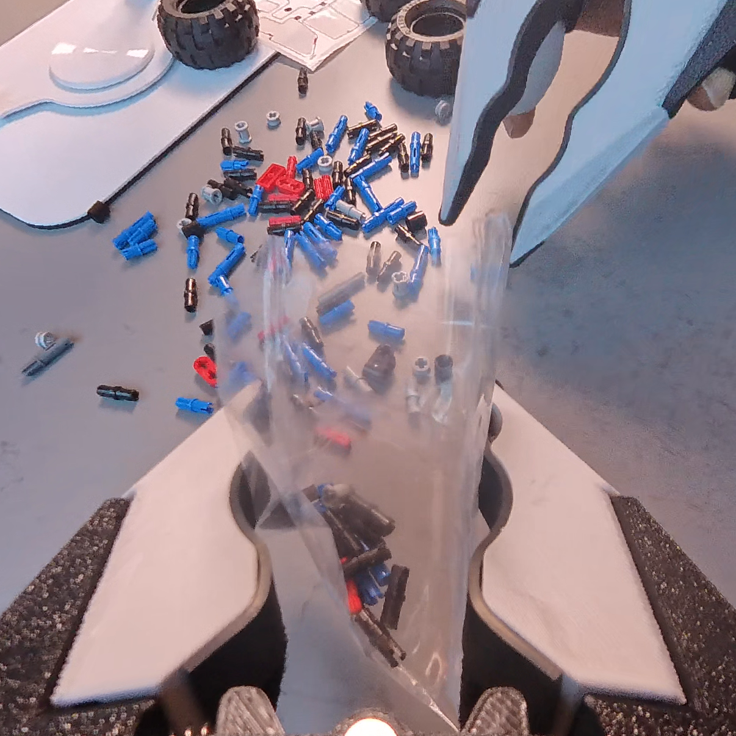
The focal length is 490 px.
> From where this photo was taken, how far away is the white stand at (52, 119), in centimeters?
31.2
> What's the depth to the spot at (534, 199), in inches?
7.1
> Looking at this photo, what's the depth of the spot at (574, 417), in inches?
7.2
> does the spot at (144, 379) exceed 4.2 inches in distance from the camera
Yes.
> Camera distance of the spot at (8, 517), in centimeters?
18.4
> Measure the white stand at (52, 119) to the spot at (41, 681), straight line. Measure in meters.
0.338
